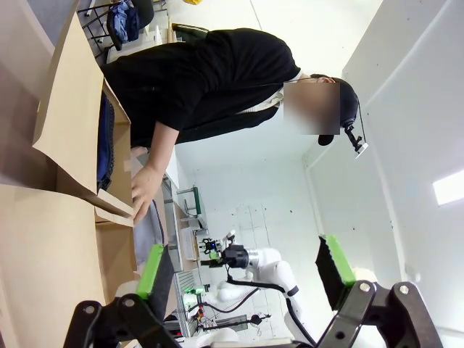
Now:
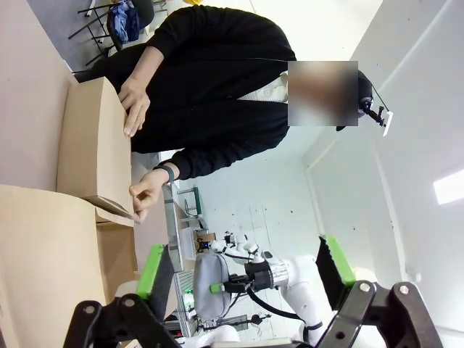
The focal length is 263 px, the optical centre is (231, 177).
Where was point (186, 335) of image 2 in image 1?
[186, 335]
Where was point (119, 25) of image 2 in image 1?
[119, 25]
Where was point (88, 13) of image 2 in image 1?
[88, 12]
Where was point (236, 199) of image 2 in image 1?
[236, 199]
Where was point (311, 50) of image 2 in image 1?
[309, 52]
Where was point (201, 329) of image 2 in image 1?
[200, 329]
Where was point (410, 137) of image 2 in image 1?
[410, 137]
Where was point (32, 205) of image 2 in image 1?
[32, 205]
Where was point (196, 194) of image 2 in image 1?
[196, 194]
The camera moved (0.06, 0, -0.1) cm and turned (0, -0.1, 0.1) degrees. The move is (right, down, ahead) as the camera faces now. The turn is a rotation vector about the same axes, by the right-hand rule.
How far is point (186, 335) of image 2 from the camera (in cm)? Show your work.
In image 1: (186, 335)
Lens distortion: too large to triangulate
Depth ≈ 179.9 cm
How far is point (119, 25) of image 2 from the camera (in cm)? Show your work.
In image 1: (119, 25)
Lens distortion: too large to triangulate
Depth ≈ 178.3 cm
